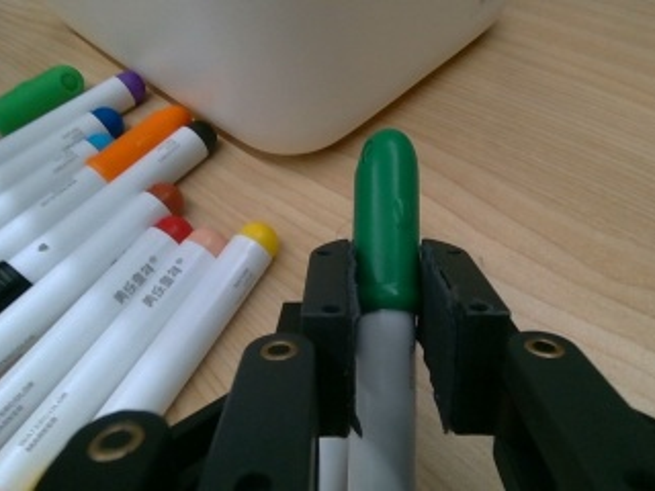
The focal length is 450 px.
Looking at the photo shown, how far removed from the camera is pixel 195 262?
14.6cm

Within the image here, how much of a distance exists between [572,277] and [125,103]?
20.6 centimetres

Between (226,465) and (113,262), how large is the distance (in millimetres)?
121

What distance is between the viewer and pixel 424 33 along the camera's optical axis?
17.4 centimetres

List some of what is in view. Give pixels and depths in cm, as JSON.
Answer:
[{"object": "green cap", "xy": [383, 205], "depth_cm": 9.8}, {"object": "white bin", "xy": [275, 62], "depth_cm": 14.1}]

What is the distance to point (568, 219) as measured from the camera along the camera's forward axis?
15.4 cm

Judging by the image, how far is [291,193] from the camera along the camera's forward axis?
0.581ft

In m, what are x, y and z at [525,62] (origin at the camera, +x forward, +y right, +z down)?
(0.209, 0.095, -0.088)

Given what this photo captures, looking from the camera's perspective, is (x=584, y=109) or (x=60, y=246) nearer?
(x=60, y=246)

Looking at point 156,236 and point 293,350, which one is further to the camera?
point 156,236

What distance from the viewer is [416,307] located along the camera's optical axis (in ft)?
0.298

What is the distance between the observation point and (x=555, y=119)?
0.603 feet

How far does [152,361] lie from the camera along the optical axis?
0.128 metres

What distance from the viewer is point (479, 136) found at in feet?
0.602

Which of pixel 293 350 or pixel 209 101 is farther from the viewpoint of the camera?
pixel 209 101

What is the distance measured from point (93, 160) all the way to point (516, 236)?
16.4 cm

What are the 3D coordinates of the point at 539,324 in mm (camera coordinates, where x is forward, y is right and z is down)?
(133, 65, 24)
